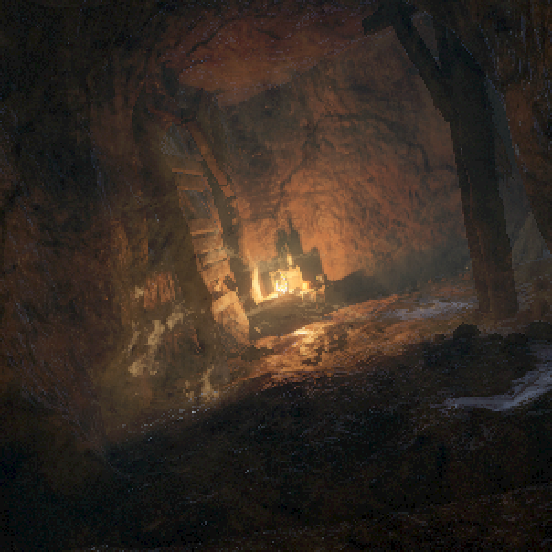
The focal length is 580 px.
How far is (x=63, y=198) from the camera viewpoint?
707 cm

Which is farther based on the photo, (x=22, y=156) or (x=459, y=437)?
(x=22, y=156)

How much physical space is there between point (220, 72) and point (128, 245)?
4.04m

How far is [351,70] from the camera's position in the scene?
12245mm

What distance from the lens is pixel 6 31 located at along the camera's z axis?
631 centimetres

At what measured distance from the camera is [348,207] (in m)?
12.9

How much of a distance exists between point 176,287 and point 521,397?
21.2ft

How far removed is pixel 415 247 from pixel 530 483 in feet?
31.8

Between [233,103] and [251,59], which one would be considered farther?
[233,103]

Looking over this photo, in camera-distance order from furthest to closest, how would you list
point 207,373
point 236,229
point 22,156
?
point 236,229
point 207,373
point 22,156

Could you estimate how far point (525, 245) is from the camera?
507 inches

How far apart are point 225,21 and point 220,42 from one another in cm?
53

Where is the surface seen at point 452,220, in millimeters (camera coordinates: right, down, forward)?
(3849, -1129, 13026)

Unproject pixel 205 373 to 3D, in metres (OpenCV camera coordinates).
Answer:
(-1.07, 1.52, 8.90)

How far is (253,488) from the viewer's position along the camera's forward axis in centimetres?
443

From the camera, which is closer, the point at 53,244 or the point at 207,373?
the point at 53,244

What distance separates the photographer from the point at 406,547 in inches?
122

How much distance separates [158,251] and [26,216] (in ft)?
11.5

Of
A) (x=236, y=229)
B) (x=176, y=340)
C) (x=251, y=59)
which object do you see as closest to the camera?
(x=176, y=340)

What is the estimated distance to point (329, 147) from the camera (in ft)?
42.1

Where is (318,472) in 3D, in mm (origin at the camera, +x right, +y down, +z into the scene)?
(344, 1576, 4473)

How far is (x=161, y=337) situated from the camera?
921 cm

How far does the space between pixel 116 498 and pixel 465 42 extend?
633 centimetres
